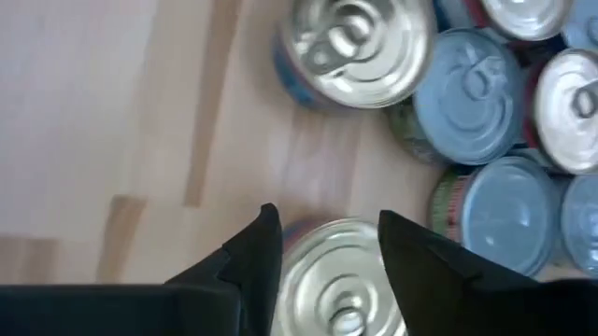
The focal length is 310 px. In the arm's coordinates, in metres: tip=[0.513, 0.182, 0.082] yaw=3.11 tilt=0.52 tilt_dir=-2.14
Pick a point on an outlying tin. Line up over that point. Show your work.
Outlying tin: pixel (338, 281)
Going straight down, the gripper lands at: (285, 210)
Gap right in the image: about 0.020 m
Gap up in the image: about -0.034 m
Image right, in the arm's axes = (cos(yaw), sin(yaw)) = (cos(3.11), sin(3.11)) = (-1.000, 0.032)
Image up, in the arm's axes = (-sin(yaw), cos(yaw)) = (-0.032, -1.000)
Move = gap right * image right + gap up * image up = 0.020 * (-1.000, 0.032) + (-0.034) * (-0.032, -1.000) = (-0.019, 0.035) m
Target = tip + move = (0.513, 0.182) + (-0.019, 0.035) = (0.494, 0.217) m
Distance to move = sqrt((-0.019)^2 + 0.035^2) = 0.040 m
Lined up before the move (within 0.02 m)? 0.040 >= 0.02, so no
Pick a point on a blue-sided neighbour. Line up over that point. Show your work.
Blue-sided neighbour: pixel (360, 42)
Going straight down, the gripper lands at: (285, 210)
Gap right in the image: about 0.028 m
Gap up in the image: about 0.087 m
Image right, in the arm's axes = (cos(yaw), sin(yaw)) = (cos(3.11), sin(3.11)) = (-1.000, 0.032)
Image up, in the arm's axes = (-sin(yaw), cos(yaw)) = (-0.032, -1.000)
Move = gap right * image right + gap up * image up = 0.028 * (-1.000, 0.032) + 0.087 * (-0.032, -1.000) = (-0.031, -0.086) m
Target = tip + move = (0.513, 0.182) + (-0.031, -0.086) = (0.482, 0.096) m
Distance to move = sqrt((-0.031)^2 + (-0.086)^2) = 0.091 m
Lined up before the move (within 0.02 m)? 0.091 >= 0.02, so no
